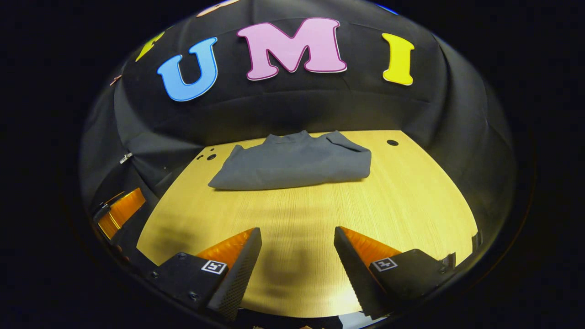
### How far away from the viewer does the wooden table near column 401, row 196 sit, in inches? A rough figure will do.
Maybe 12 inches.

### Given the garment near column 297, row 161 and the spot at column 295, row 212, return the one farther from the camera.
Looks like the garment near column 297, row 161.

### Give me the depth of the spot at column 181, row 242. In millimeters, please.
It's 280 millimeters away.

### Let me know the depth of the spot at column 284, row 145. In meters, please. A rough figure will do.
I'd say 0.60 meters.

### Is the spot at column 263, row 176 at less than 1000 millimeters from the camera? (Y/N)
Y

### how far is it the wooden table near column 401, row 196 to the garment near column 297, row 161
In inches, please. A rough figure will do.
13 inches

